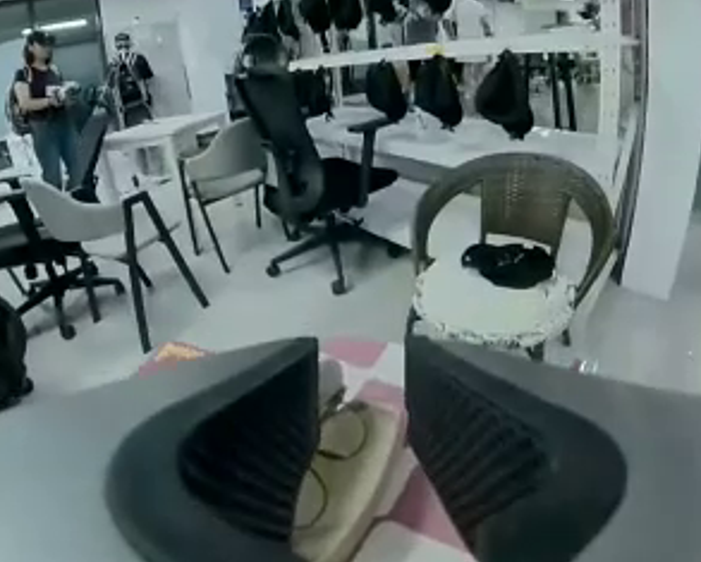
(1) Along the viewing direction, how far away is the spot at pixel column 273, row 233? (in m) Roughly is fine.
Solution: Roughly 2.25m.
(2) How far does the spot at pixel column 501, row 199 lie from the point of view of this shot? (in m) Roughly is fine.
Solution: It's about 1.07m away.
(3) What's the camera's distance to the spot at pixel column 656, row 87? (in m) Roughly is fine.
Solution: Approximately 0.91m.
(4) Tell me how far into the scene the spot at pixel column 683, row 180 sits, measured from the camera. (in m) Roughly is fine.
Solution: Approximately 1.02m.
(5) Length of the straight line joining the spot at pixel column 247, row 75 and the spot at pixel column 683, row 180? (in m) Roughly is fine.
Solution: Straight line: 1.75m.
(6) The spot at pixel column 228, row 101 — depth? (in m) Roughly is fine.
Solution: Looks like 4.22m.
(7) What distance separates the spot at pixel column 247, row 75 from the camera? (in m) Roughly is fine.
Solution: It's about 1.24m away.
